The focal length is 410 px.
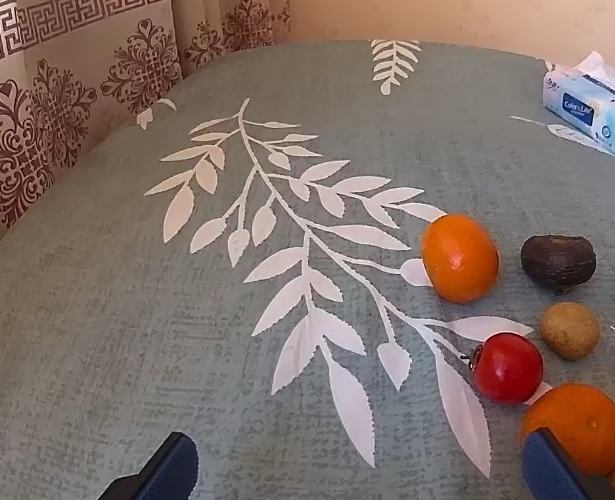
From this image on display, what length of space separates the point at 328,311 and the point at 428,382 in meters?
0.057

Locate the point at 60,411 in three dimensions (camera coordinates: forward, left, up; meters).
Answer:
(0.145, 0.113, -0.065)

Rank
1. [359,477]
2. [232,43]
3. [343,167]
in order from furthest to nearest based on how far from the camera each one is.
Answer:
[232,43], [343,167], [359,477]

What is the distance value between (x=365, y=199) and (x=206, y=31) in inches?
18.85

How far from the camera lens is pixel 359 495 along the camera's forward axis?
0.117m

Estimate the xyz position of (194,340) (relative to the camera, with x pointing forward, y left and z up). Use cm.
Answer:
(17.8, 5.2, -4.0)

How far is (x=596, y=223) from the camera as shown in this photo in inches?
8.92

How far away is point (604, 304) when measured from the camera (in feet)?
0.567

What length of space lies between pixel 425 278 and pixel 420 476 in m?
0.102

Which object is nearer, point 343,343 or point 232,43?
point 343,343

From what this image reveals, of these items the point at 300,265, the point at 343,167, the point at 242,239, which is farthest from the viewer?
the point at 343,167

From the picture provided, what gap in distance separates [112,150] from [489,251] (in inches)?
12.61

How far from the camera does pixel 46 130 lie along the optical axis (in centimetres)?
37.6

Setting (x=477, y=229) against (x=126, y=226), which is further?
(x=126, y=226)

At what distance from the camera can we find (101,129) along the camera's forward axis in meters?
0.478

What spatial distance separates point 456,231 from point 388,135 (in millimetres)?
167

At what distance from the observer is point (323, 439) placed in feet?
0.448

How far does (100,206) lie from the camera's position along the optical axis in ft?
0.857

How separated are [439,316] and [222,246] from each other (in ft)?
0.407

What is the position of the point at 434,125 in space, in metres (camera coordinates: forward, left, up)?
(0.335, -0.108, 0.114)

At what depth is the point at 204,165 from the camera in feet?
0.957

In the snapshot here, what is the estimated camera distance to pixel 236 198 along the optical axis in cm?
26.2

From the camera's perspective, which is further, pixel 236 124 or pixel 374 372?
pixel 236 124
